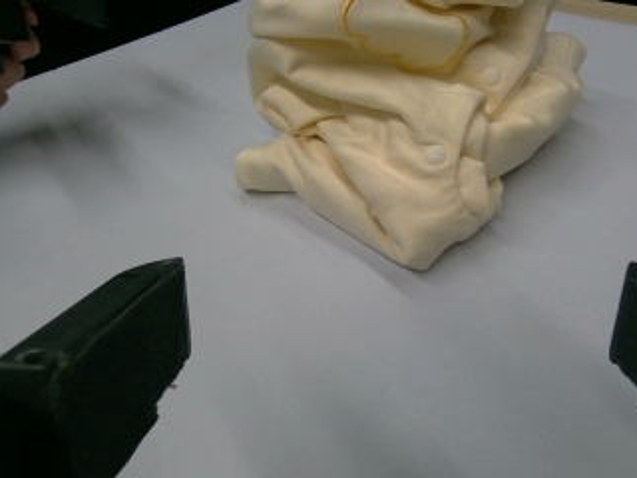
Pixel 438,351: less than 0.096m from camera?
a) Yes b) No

b)

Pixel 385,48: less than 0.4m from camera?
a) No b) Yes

b)

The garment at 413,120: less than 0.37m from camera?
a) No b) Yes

b)

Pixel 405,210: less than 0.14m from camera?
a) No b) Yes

a)

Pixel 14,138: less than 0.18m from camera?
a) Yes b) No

b)

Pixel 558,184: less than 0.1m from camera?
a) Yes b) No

b)

